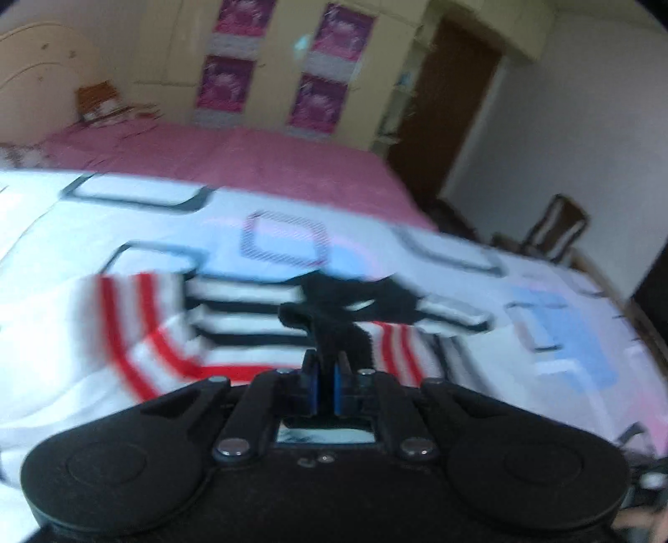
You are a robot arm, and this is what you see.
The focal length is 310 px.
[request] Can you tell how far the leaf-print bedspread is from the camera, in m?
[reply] There isn't a leaf-print bedspread in this view.
[request] What distance is the point at 237,119 from the camera at, in m?
[reply] 2.10 m from the camera.
[request] At which pixel can you see the pink blanket, and how far away, in m?
[reply] 233,163, 1.21 m
[request] Quick one: depth of the point at 443,113, in m?
[reply] I'd estimate 2.66 m.
[request] Where in the image can you see the wooden chair?
[reply] 560,225
